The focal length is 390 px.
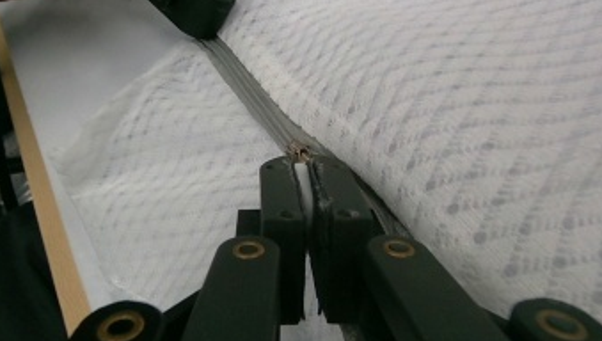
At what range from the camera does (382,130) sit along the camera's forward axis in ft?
0.385

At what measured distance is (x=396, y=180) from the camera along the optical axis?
0.098 metres

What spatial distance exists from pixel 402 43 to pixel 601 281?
0.272 ft

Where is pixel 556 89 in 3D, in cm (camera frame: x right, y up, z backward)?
(6.7, 2.1, -10.6)

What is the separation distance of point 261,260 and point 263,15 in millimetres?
121

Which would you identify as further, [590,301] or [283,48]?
[283,48]

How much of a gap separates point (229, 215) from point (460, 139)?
0.231ft

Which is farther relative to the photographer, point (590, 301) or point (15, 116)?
point (15, 116)

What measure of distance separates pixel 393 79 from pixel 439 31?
21 mm

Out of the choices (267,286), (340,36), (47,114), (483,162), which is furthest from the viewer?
(47,114)

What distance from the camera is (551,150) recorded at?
0.101m

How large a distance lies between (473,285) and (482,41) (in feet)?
0.240

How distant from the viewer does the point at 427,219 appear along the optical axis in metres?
0.093

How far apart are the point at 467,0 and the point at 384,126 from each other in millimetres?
49

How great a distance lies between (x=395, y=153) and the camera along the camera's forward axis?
11.1 centimetres

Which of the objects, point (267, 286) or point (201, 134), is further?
point (201, 134)

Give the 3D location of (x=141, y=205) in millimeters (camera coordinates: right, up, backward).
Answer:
(-62, -13, -146)

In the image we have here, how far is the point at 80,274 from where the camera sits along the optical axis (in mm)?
152

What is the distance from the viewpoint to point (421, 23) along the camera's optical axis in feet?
0.416

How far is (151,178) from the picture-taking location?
0.149 m

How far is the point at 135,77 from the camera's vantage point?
180 mm

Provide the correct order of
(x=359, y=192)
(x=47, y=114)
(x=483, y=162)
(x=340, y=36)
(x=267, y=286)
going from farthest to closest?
(x=47, y=114) > (x=340, y=36) > (x=483, y=162) > (x=359, y=192) > (x=267, y=286)

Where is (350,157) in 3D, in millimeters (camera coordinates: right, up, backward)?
(13, 4, -107)
